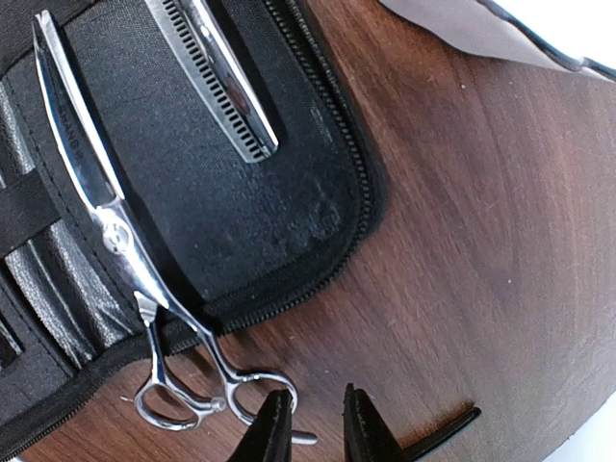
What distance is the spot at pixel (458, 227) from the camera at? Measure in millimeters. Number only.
107

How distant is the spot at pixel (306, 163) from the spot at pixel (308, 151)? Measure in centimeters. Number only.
0.3

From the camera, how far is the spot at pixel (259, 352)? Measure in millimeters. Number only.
106

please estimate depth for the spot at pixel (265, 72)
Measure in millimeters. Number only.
76

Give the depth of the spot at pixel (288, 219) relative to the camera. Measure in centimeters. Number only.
8.8

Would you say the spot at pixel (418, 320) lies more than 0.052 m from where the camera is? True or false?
true

